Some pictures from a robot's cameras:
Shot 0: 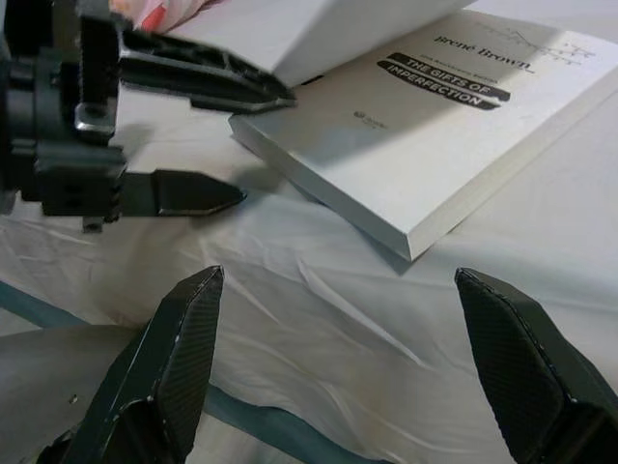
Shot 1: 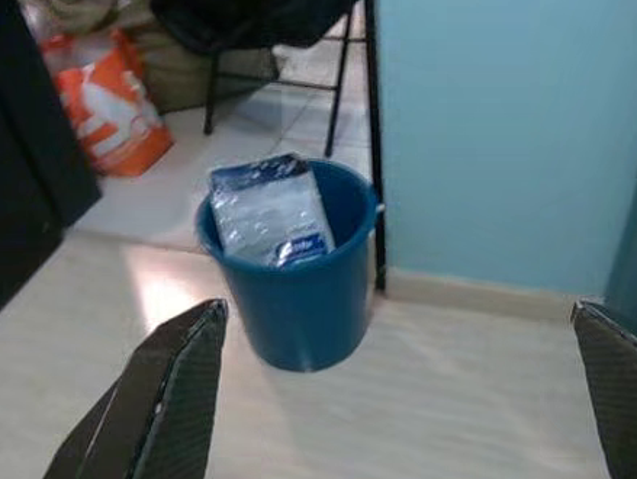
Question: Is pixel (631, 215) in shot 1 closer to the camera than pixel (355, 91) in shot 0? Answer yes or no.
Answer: no

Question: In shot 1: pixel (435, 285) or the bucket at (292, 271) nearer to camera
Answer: the bucket at (292, 271)

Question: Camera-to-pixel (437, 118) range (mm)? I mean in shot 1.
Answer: about 876 mm

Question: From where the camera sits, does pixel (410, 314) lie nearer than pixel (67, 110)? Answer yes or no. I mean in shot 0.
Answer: no

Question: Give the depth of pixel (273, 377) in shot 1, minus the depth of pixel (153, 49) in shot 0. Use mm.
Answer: 895 mm

